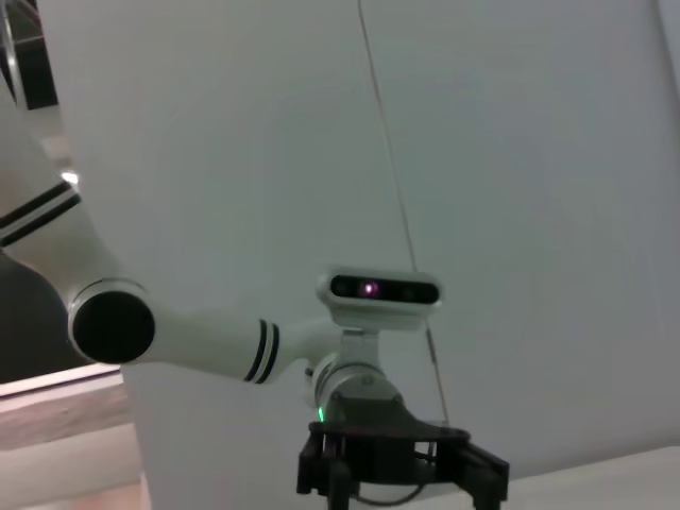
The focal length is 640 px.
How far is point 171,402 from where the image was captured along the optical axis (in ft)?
2.670

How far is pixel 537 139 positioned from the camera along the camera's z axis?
81.5 centimetres

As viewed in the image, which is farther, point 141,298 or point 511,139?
point 511,139

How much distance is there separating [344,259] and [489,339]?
0.210 m

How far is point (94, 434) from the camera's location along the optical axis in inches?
157.55

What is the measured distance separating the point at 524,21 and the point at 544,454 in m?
0.546

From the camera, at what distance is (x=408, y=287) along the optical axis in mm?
487

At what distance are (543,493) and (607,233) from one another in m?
0.325

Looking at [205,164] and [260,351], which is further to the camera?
[205,164]

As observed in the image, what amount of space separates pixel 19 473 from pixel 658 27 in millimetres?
3950

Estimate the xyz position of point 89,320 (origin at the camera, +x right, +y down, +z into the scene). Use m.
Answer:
(-0.190, 0.047, 0.479)

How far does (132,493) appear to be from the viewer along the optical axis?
10.735 feet

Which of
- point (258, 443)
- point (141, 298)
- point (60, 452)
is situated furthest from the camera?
point (60, 452)

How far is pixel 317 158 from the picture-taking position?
0.824 meters

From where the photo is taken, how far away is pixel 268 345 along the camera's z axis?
0.567 metres

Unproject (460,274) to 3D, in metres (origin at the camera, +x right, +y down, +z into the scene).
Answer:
(0.144, 0.023, 0.819)

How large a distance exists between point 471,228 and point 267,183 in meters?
0.267

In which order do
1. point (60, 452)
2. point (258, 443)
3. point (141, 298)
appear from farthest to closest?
point (60, 452), point (258, 443), point (141, 298)

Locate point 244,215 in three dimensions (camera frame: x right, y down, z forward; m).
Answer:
(-0.131, -0.054, 0.822)

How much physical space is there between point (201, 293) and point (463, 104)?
410mm

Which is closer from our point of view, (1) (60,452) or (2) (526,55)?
(2) (526,55)

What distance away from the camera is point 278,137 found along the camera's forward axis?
825 mm

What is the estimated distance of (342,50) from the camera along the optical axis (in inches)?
32.63
